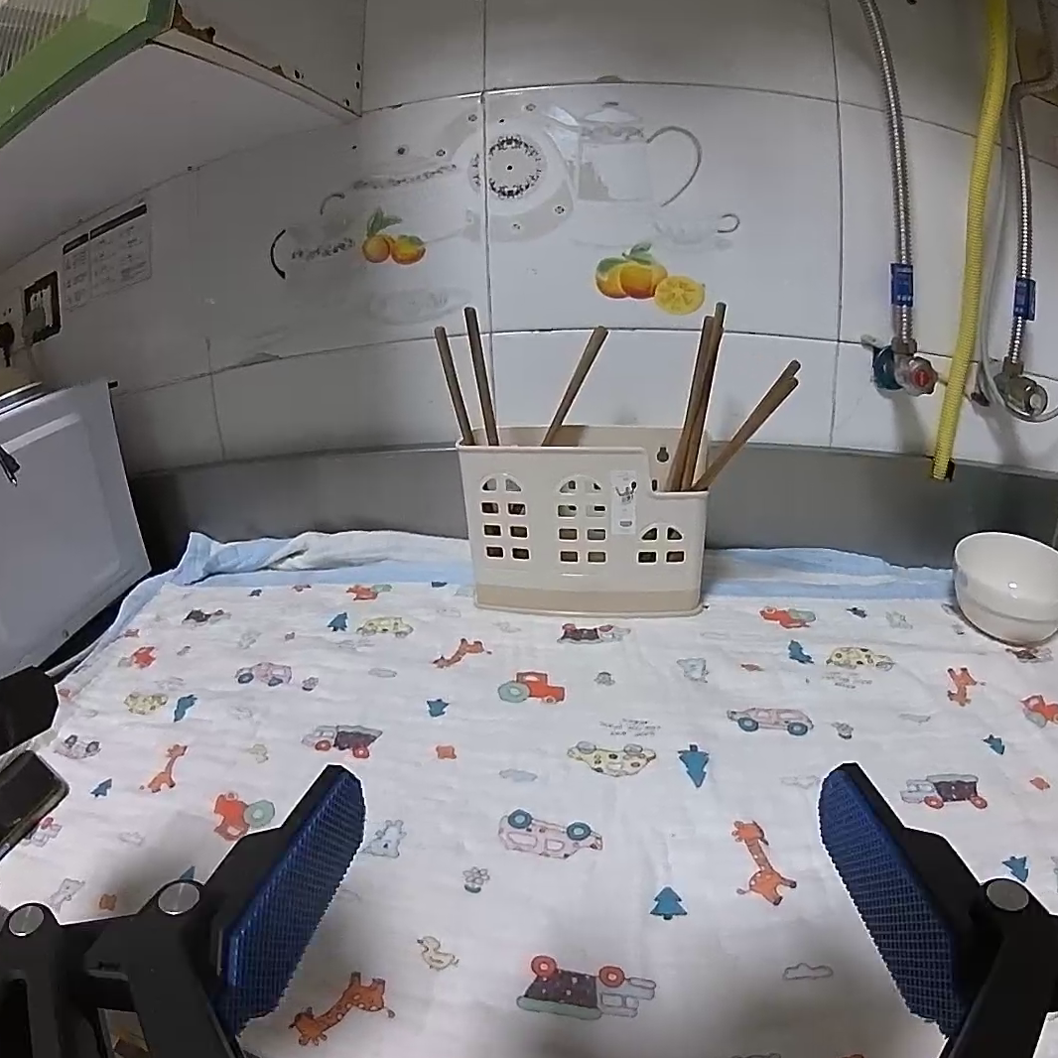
**Question:** In the picture, does the path from the yellow corrugated hose seen at (972, 232) to the white bowl seen at (1010, 573) go down or up?
A. up
B. down
**Answer:** B

**Question:** Considering only the image's vertical axis, to reach the ribbed metal hose seen at (905, 313), which way does the cream plastic holder seen at (575, 528) need to move?
A. down
B. up
**Answer:** B

**Question:** Estimate the width of the cream plastic holder seen at (575, 528): is it below 40 cm?
A. Yes
B. No
**Answer:** A

**Question:** Would the yellow corrugated hose seen at (972, 232) need to be nudged right or left to be horizontally centred in the image?
A. right
B. left
**Answer:** B

**Question:** Find the white bowl seen at (1010, 573) in the image. Is the cream plastic holder seen at (575, 528) to the right or left of it?
A. left
B. right
**Answer:** A

**Question:** Is the cream plastic holder seen at (575, 528) found to the left or right of the ribbed metal hose seen at (905, 313) in this wrist-cam image?
A. right
B. left
**Answer:** B

